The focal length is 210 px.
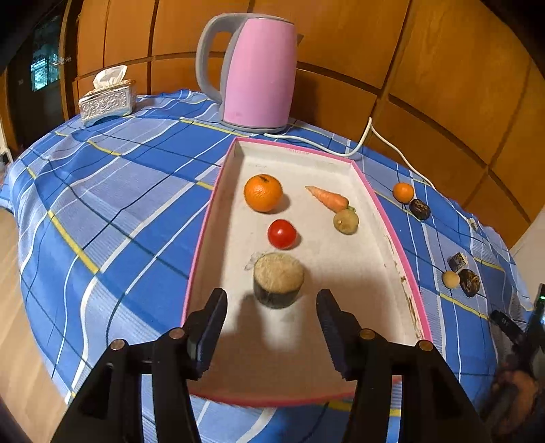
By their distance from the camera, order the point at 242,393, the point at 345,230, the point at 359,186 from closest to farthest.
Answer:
1. the point at 242,393
2. the point at 345,230
3. the point at 359,186

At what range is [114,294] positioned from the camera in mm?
132

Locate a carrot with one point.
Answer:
[328, 199]

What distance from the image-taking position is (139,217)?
18.8 centimetres

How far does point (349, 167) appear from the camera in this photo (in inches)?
11.74

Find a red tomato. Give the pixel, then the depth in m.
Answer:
(281, 233), 0.179 m

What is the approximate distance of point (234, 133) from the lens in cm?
34.7

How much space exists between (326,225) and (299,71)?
433mm

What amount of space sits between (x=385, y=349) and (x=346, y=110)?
535 millimetres

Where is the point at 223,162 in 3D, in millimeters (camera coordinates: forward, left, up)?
(221, 52, 84)

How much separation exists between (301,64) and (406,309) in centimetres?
54.8

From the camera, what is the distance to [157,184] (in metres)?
0.228

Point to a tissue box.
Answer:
(106, 98)

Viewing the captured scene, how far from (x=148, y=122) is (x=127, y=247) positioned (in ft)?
1.222

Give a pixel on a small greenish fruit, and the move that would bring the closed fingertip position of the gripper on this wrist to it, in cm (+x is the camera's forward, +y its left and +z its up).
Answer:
[345, 221], offset (8.2, -8.0, 5.2)

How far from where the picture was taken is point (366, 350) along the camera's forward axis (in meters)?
0.062

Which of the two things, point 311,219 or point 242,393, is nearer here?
point 242,393

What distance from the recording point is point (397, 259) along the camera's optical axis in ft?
0.616

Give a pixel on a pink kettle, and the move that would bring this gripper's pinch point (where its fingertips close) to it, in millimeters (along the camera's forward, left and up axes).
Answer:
(255,71), offset (144, 25, 317)

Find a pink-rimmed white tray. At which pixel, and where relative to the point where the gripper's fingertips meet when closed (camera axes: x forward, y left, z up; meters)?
(391, 235), offset (0.072, -0.133, 0.037)

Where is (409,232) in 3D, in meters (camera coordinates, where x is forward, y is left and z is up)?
(0.274, -0.216, 0.008)

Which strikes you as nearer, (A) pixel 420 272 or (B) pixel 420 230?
(A) pixel 420 272

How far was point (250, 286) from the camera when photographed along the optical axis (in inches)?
6.39
